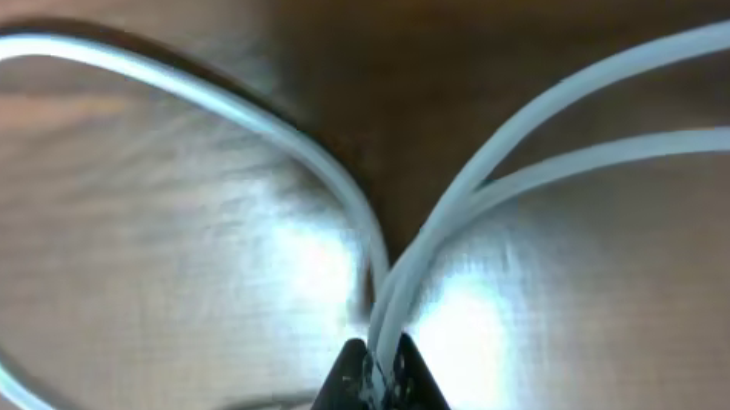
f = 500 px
### What's the length of the vector from point 162,20 to point 431,19? I need it in metres. Reply in plain English.
About 0.04 meters apart.

### From the viewpoint of this shot, is point 431,19 under 0.03 meters away? (yes/no)
No.

### Of point 69,237 and point 162,20, which is a longer way from the camera? Reply in plain English.
Probably point 69,237.

### Distance, point 664,338 to point 726,31? I need it in metres. Reply in plain English.
Around 0.06 meters.

